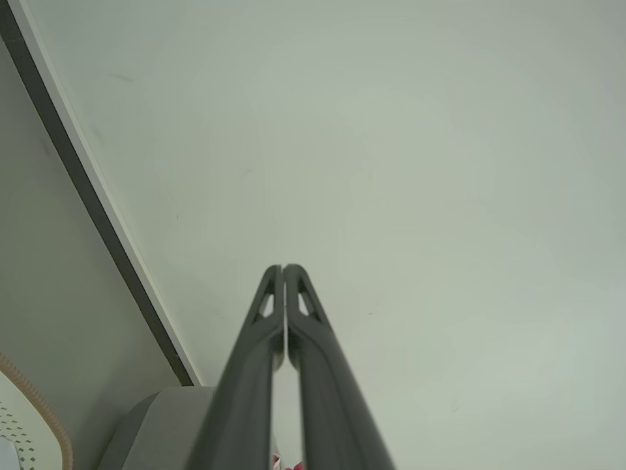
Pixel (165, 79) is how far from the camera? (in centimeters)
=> The distance from the camera to pixel (165, 79) is 54.7 cm.
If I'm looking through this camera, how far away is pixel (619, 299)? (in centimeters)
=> In this image, the depth of pixel (619, 299) is roughly 78.2 cm.
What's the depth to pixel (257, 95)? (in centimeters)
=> The depth of pixel (257, 95) is 56.7 cm.
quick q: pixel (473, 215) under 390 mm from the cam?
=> Nope
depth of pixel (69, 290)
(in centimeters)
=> The camera sees pixel (69, 290) at a depth of 57.4 cm.
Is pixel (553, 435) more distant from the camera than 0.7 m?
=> Yep
